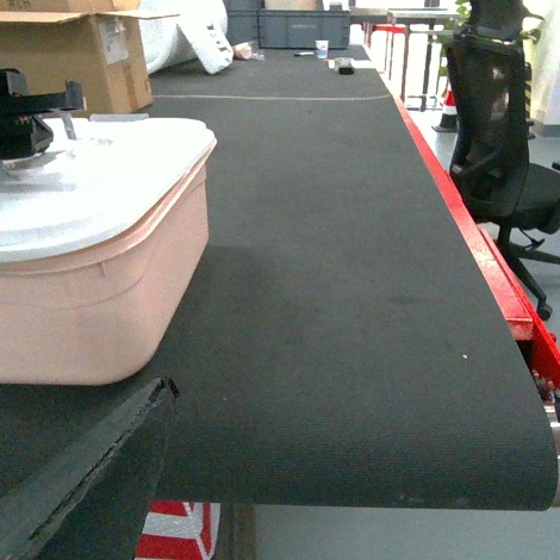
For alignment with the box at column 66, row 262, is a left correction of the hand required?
Yes.
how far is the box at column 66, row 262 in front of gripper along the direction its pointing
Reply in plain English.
For the fingertips to be even with the box at column 66, row 262, the arm must advance 19.0 cm.
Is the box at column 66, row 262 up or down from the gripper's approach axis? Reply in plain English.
In gripper coordinates, the vertical direction toward the box at column 66, row 262 is down.
